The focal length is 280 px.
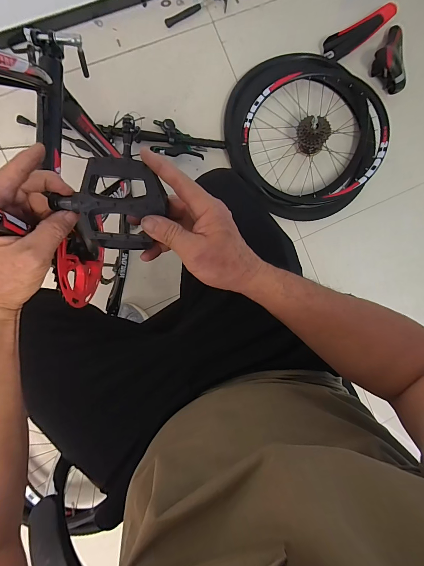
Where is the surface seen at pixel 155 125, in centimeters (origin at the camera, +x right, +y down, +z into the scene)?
(-18.4, -51.6, 90.5)

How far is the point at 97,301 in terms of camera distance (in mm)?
934

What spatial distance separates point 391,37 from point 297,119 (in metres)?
0.44

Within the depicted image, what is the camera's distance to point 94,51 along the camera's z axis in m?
0.86

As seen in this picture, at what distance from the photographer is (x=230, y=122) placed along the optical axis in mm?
892

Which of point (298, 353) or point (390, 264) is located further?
point (390, 264)

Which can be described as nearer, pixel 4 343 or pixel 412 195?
pixel 4 343

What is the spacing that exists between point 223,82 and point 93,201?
868 millimetres

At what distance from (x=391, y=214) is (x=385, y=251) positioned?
0.431 ft

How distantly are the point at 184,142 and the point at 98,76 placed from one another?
0.33 m

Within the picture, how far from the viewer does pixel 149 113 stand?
36.00 inches

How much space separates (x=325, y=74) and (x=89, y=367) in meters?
1.08

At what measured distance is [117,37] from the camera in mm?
872

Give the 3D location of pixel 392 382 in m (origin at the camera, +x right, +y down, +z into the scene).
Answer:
(0.176, 0.096, 0.269)

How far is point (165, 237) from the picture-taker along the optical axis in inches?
11.12

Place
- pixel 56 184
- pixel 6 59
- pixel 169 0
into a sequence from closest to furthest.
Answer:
pixel 6 59 < pixel 56 184 < pixel 169 0

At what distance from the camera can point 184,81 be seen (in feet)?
2.96

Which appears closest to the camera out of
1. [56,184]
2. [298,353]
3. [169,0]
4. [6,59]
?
[6,59]

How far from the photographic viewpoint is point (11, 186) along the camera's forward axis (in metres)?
0.25

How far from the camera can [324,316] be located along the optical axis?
0.29 meters

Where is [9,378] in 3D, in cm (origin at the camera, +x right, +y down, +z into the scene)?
(-19.5, 9.1, 28.5)

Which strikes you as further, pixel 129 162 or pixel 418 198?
pixel 418 198

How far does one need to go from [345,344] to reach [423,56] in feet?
4.15
